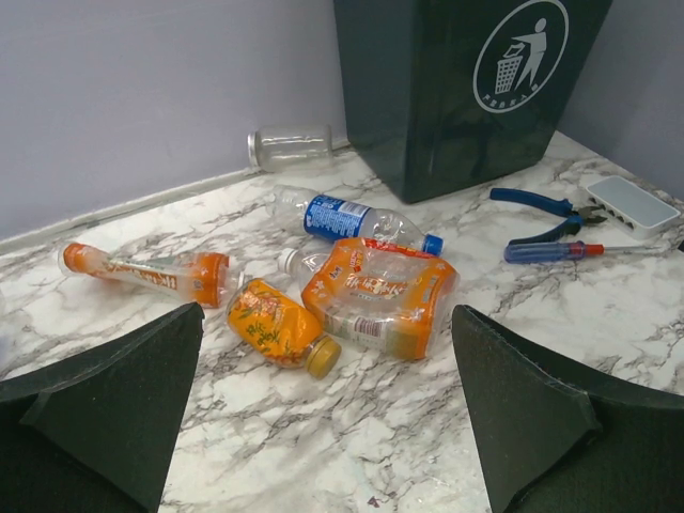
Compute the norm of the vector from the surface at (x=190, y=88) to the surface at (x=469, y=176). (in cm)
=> It's about 41.6 centimetres.
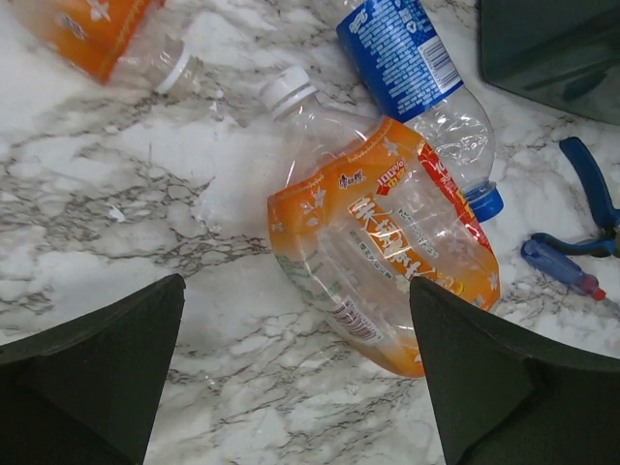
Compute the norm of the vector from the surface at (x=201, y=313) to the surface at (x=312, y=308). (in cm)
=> It's about 7.4 centimetres.
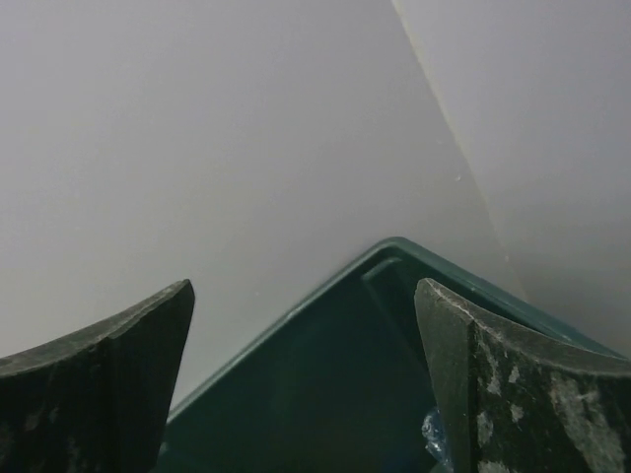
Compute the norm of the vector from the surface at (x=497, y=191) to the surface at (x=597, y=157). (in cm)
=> It's about 11.0 centimetres.
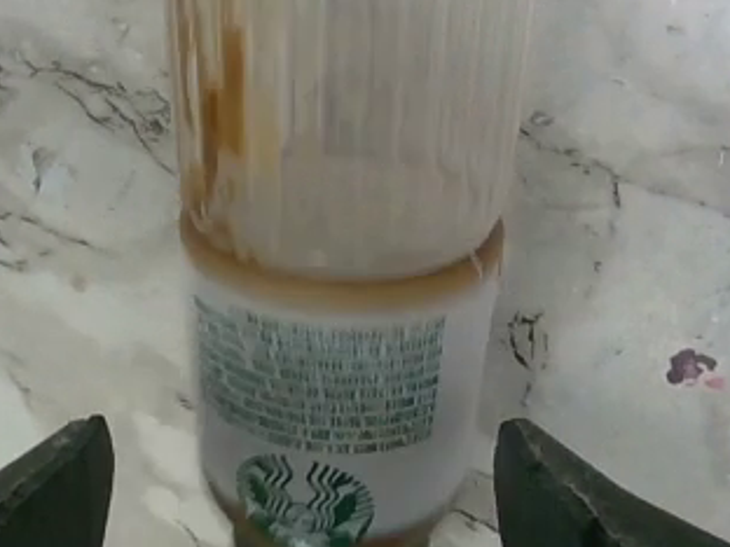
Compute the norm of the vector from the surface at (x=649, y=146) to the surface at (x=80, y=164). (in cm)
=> It's about 11.5 centimetres.
